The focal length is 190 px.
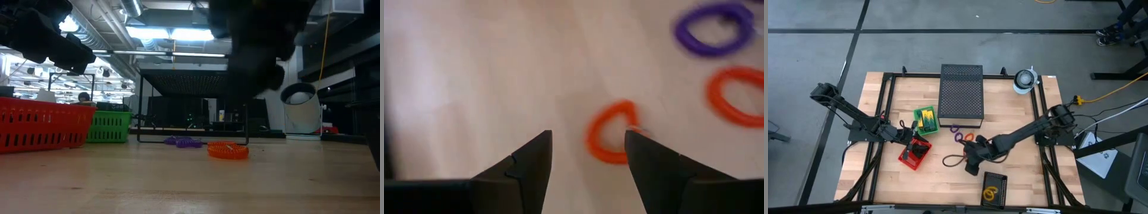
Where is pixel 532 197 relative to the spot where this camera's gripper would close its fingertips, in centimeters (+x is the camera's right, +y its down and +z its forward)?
(-2.5, 1.5, -3.8)

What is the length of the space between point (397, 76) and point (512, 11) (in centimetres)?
15.8

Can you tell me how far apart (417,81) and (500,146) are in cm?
12.8

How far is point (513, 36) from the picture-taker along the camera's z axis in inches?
7.89

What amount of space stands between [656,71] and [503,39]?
0.155 m

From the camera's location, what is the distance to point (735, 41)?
160 millimetres

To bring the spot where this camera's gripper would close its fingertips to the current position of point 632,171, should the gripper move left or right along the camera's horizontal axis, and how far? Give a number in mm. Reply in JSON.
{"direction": "right", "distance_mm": 19}

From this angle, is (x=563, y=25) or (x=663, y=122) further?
(x=563, y=25)

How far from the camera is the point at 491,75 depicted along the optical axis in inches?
7.92

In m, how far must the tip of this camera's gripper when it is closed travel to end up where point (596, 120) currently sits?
0.063

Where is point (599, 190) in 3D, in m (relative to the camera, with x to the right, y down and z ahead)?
(0.023, 0.074, 0.170)

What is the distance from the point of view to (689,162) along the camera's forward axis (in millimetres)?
67

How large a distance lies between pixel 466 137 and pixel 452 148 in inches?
0.82

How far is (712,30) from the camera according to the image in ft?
0.545

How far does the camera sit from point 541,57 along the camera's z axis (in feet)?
0.631

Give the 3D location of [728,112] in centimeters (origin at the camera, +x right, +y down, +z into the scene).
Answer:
(12.3, 0.5, 15.1)

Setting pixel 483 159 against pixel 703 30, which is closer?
pixel 703 30

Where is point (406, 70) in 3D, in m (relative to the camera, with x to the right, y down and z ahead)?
(-0.195, -0.042, 0.224)

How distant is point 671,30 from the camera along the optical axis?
0.172 metres

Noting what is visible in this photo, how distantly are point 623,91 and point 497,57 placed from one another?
5.25 inches

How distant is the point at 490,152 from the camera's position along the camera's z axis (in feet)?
0.631

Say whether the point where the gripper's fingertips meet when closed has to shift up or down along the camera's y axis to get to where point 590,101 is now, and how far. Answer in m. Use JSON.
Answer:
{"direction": "up", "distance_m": 0.022}

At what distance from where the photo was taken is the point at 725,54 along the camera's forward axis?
0.161 meters

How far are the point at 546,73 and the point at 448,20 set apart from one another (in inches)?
5.44
